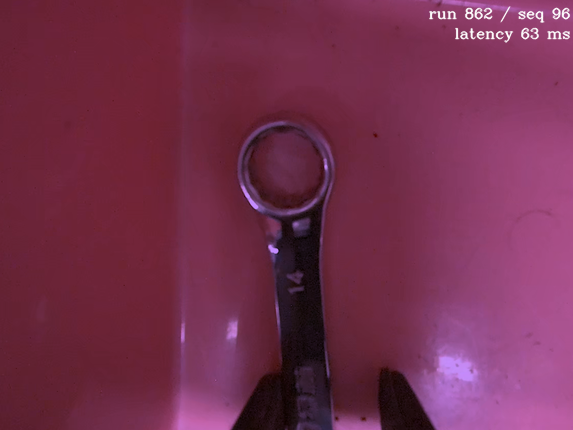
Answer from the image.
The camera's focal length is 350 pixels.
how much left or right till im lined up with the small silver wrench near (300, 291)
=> Left: 0.8 cm
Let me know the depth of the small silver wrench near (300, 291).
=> 8.3 cm
